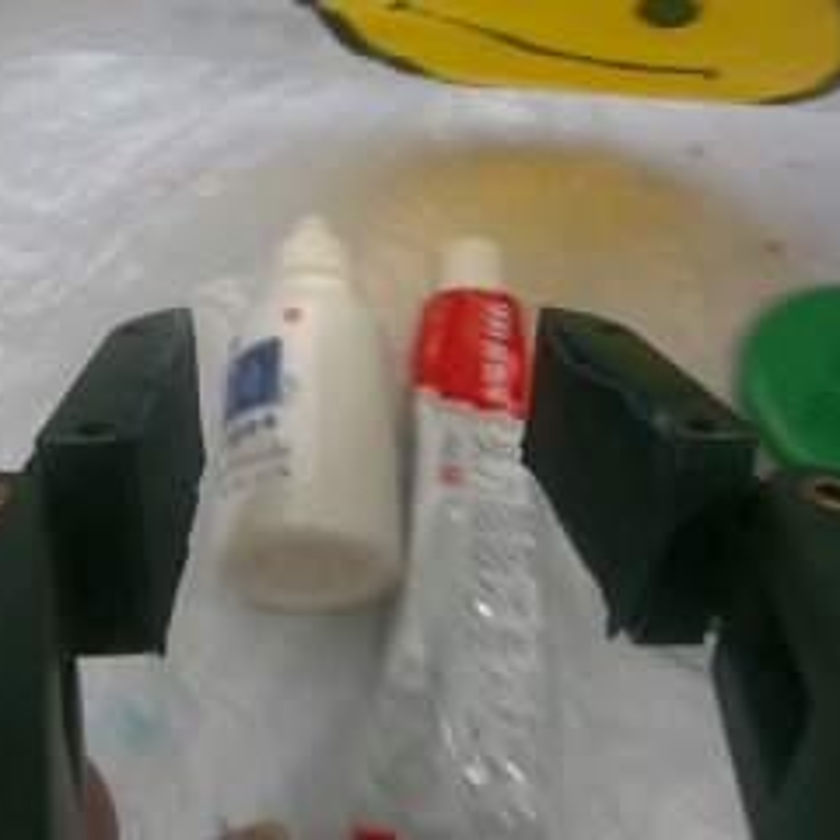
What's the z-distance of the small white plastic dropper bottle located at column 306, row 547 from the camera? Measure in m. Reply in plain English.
The z-distance from the camera to the small white plastic dropper bottle located at column 306, row 547 is 0.123 metres.
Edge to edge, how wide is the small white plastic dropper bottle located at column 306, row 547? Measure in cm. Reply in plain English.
To grasp the small white plastic dropper bottle located at column 306, row 547, the gripper must open about 3.0 centimetres.
